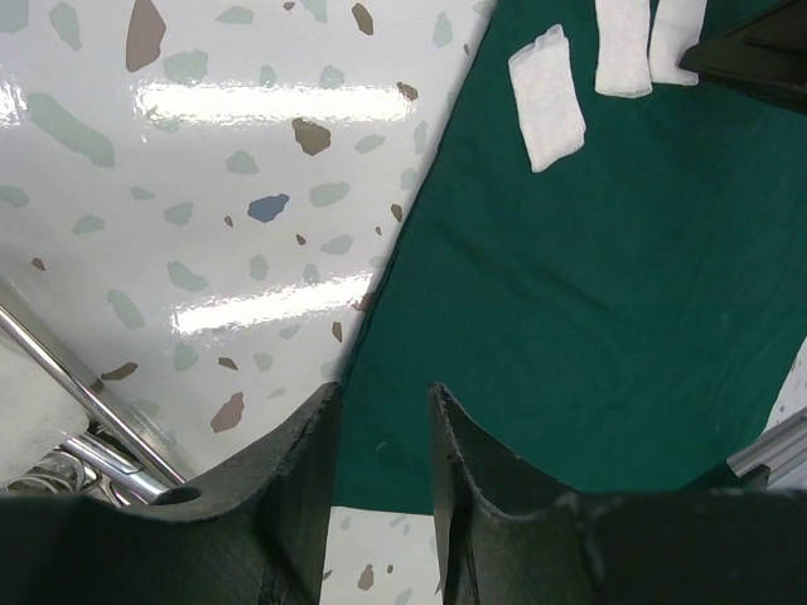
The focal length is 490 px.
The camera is 22.8 cm above the table.
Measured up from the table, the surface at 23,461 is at 2.2 cm.
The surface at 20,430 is 2.1 cm above the table.
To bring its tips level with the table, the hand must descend 11.0 cm.
